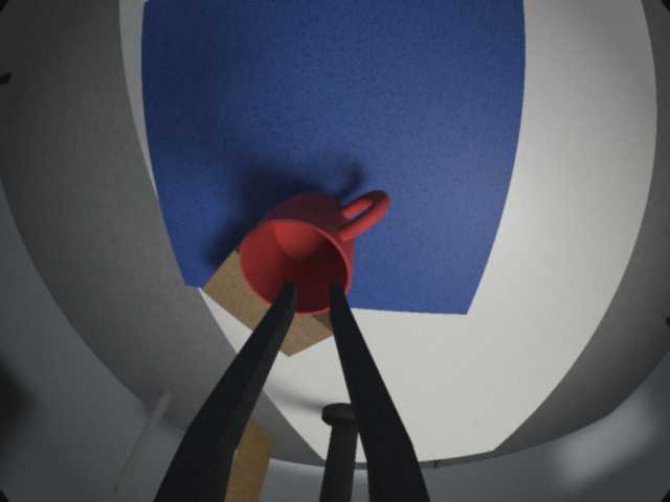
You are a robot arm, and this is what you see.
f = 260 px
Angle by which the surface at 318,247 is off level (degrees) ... 0
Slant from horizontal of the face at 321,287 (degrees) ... 87
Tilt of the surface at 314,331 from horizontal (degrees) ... 0
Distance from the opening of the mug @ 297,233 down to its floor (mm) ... 57
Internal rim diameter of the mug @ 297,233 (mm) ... 71
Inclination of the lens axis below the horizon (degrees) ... 58
